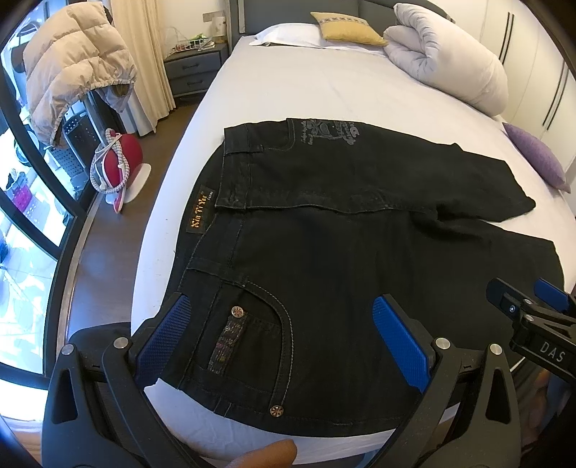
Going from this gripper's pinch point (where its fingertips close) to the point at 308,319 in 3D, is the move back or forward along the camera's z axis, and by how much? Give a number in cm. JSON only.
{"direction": "forward", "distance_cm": 4.6}

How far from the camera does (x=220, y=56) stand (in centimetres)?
108.1

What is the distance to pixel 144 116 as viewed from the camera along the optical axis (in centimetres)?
111.2

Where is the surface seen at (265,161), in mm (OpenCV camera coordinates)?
(-23, -97, 282)

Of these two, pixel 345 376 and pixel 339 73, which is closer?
pixel 345 376

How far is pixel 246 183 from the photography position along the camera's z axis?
26.2 centimetres

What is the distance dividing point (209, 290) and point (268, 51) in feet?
3.484

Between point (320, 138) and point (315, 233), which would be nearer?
point (315, 233)

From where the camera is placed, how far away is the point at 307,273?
7.86 inches

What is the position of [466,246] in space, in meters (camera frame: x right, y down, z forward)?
(0.242, 0.014, 0.217)

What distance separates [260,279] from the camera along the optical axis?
194 mm

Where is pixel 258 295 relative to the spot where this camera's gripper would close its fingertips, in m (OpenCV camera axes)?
(-0.020, 0.016, 0.054)

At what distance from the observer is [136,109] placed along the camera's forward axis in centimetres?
103.4

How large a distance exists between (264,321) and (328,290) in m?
0.063

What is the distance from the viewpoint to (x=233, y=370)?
0.476 ft

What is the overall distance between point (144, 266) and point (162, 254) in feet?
0.092

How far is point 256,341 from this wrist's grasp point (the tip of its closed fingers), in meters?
0.062

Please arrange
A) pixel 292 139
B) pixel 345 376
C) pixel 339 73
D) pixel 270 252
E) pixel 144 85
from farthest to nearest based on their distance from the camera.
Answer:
pixel 144 85, pixel 339 73, pixel 292 139, pixel 270 252, pixel 345 376

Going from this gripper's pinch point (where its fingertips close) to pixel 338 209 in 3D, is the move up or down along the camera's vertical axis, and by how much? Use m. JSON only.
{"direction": "up", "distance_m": 0.063}

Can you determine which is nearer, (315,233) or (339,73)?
(315,233)

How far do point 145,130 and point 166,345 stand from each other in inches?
63.87

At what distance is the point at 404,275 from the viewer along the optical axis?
197 millimetres

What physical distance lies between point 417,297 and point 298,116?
0.376 metres

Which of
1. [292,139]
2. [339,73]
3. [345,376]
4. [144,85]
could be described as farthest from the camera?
[144,85]

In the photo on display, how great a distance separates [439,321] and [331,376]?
0.123 metres

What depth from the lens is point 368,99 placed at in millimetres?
465

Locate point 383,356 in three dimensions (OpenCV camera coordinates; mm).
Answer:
(87, 104, 155)
